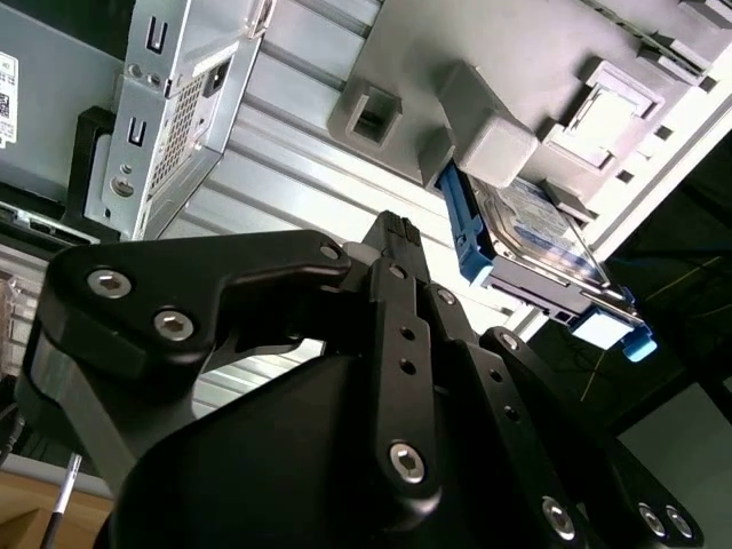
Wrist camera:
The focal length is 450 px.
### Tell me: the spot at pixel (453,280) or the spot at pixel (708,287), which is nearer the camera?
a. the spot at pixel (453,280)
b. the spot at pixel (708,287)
a

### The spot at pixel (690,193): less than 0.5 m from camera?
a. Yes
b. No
b

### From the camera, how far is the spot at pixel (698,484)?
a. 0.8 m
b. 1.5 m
b

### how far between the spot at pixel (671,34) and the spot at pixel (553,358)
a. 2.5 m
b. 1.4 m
b

